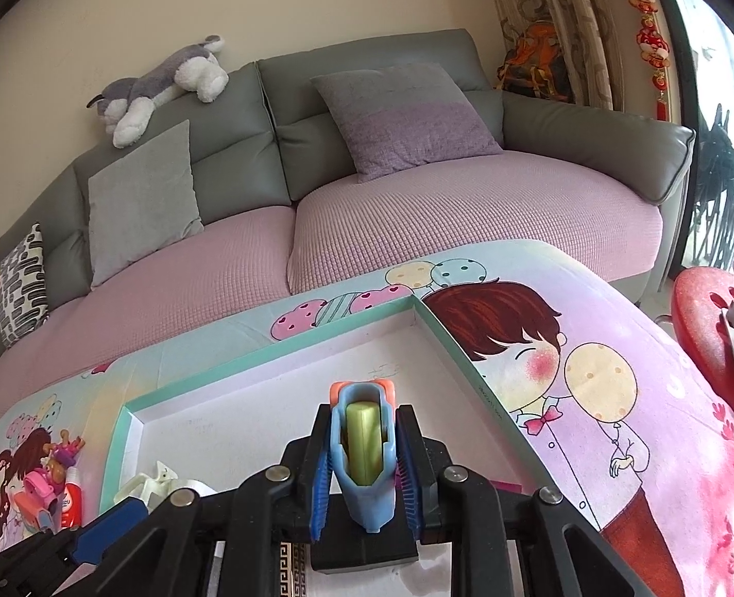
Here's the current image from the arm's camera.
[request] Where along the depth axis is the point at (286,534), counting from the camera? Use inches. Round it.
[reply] about 2 in
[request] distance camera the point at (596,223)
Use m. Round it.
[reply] about 0.44 m
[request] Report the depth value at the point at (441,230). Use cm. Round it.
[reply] about 44 cm
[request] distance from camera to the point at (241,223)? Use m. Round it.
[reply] about 0.72 m
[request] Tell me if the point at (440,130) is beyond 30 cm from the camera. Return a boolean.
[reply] true
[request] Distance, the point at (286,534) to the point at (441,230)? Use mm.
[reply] about 425 mm
